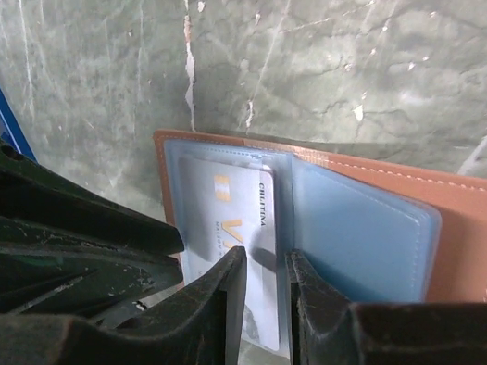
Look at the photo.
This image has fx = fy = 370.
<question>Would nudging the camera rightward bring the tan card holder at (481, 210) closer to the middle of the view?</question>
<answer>yes</answer>
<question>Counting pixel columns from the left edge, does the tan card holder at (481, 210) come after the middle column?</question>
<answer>yes</answer>
